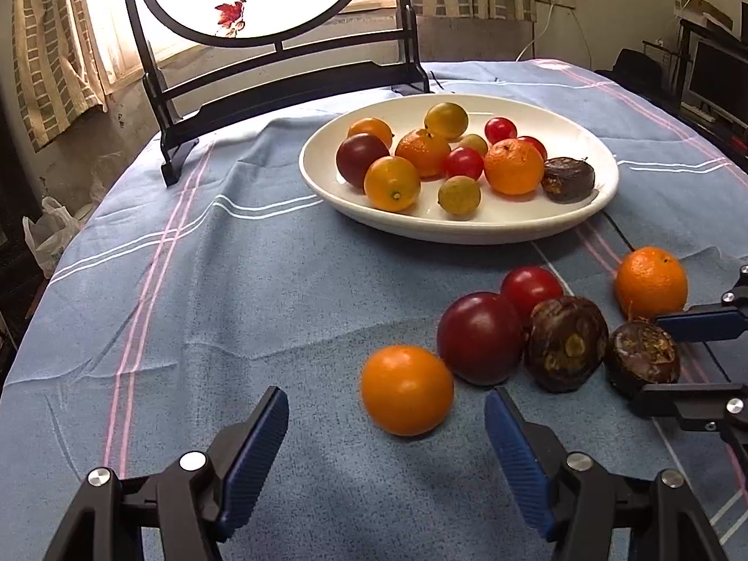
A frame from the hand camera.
Operator: Which side should I shove the small red tomato at pixel (526, 286) from, right or left, so it slides out of the frame across the more distant side edge?
Robot: Right
Operator: If this photo were rotated a full 360 degrees, would the small red tomato at pixel (526, 286) end up to the left or right of the orange tomato at pixel (405, 383)?
Robot: Right
Operator: In top-left-origin pixel coordinates, is the y of the small red tomato at pixel (526, 286) minus the y of the dark red tomato at pixel (464, 161) negative or positive?
Robot: Positive
Operator: If they were exactly equal in size, which would fill more of the frame: the dark red tomato at pixel (464, 161) or the small red tomato at pixel (526, 286)?
Robot: The small red tomato
Operator: Would the orange tomato at pixel (405, 383) take up more of the picture if it were relocated to the dark red tomato at pixel (464, 161)'s position?
Robot: No
